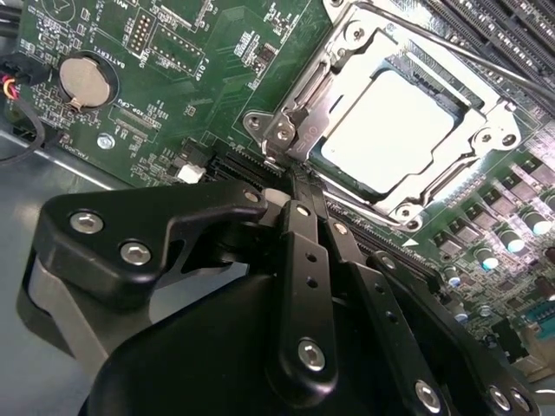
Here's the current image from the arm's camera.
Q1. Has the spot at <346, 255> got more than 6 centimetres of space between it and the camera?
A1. yes

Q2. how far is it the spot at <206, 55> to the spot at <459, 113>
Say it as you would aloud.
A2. ten centimetres

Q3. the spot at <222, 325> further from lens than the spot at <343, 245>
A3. no

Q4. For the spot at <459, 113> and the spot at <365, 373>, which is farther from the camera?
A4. the spot at <459, 113>

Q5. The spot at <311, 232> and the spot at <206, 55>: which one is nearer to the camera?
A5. the spot at <311, 232>

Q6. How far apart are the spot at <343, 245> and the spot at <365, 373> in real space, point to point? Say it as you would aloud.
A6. five centimetres

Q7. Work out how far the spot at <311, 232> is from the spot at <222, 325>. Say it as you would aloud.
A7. five centimetres

